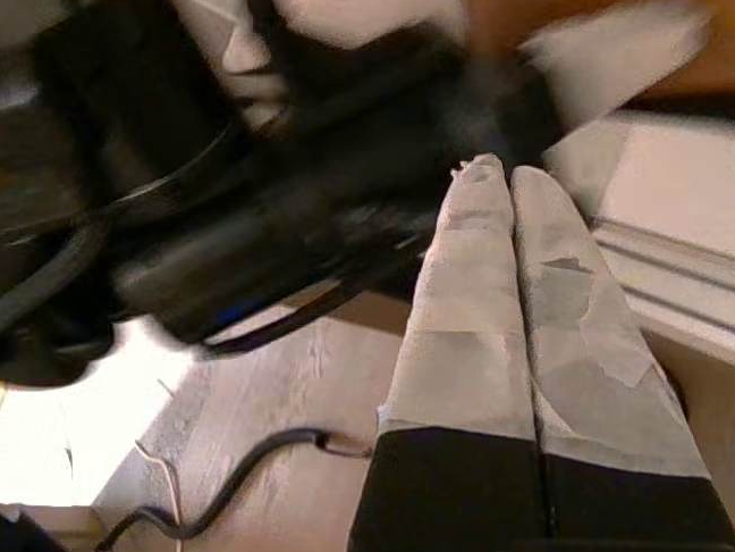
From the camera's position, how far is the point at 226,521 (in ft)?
4.399

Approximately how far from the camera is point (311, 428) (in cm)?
123.1

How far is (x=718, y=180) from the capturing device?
751mm

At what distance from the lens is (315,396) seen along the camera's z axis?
1.245 metres

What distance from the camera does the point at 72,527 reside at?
66.01 inches

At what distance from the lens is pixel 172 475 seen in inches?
58.90

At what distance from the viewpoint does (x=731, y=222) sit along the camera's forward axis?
0.734 m

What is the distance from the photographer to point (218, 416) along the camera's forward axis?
143.3 cm

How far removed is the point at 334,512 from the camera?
1.153 meters
